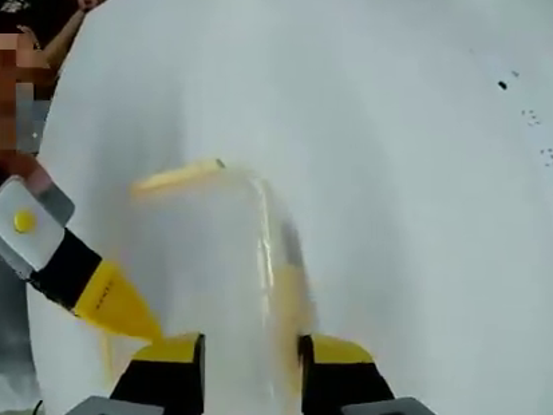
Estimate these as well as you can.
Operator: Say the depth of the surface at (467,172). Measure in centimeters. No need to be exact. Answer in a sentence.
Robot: The z-distance from the camera to the surface at (467,172) is 18 cm.
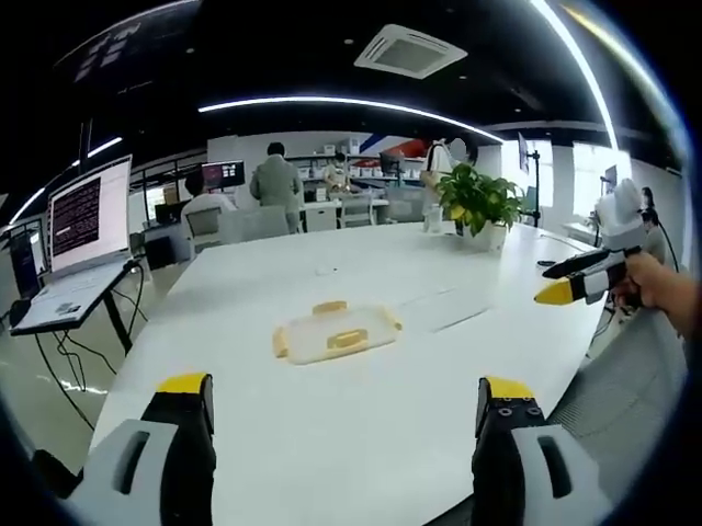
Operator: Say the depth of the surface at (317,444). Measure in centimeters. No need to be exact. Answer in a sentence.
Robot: The z-distance from the camera to the surface at (317,444) is 18 cm.
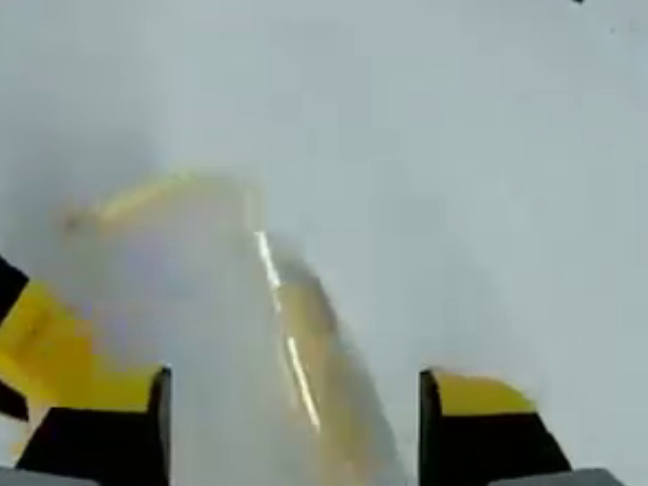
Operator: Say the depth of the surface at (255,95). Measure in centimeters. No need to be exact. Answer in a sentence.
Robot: The z-distance from the camera to the surface at (255,95) is 27 cm.
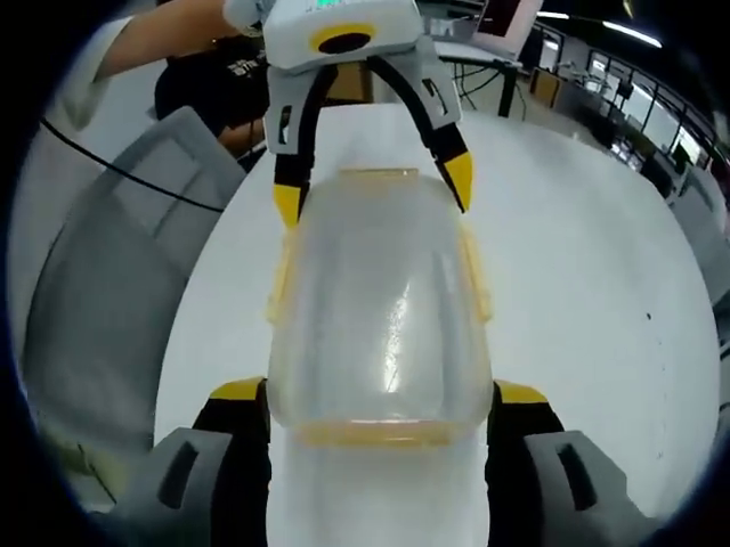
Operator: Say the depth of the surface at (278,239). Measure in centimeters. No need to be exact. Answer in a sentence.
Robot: The z-distance from the camera to the surface at (278,239) is 24 cm.
